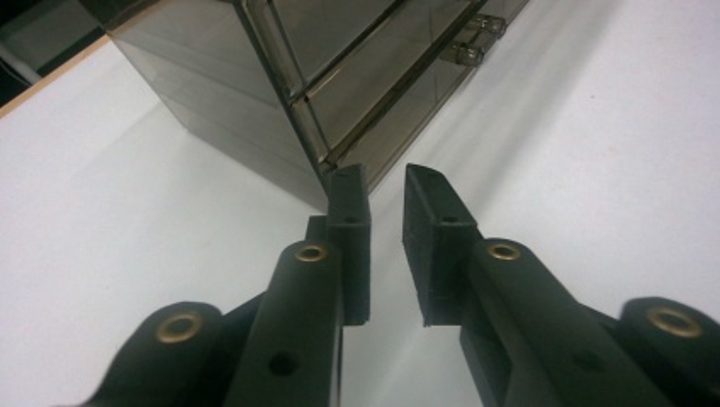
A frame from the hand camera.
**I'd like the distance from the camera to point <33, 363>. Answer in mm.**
about 161 millimetres

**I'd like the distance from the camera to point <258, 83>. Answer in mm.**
about 111 millimetres

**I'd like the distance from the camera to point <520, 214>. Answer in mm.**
about 154 millimetres

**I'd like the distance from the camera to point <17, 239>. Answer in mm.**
about 208 millimetres

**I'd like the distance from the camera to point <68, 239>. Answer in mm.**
about 199 millimetres

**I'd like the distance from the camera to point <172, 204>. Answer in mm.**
about 198 millimetres

